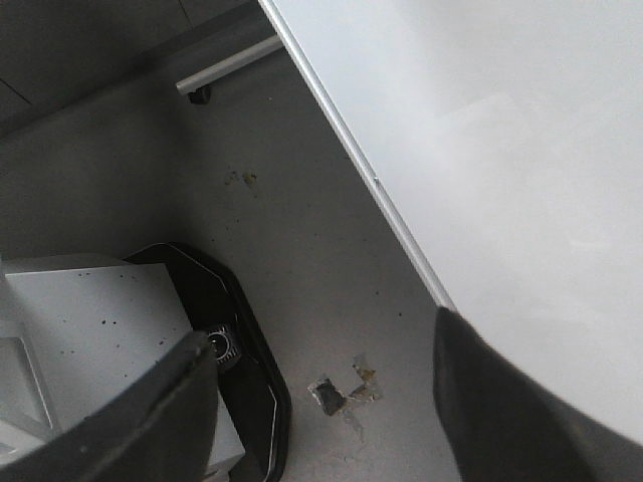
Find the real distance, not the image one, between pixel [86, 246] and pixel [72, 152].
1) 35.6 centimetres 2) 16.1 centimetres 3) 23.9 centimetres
3) 23.9 centimetres
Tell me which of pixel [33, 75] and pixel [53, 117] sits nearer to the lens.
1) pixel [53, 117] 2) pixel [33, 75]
2) pixel [33, 75]
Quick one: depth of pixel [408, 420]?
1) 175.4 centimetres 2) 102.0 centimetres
2) 102.0 centimetres
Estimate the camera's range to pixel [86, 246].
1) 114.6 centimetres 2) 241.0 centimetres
1) 114.6 centimetres
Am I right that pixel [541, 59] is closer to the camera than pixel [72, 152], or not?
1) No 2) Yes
2) Yes
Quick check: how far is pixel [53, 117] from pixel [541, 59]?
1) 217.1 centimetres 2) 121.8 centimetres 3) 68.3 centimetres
2) 121.8 centimetres
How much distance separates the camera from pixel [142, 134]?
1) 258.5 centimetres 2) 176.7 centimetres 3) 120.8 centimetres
3) 120.8 centimetres
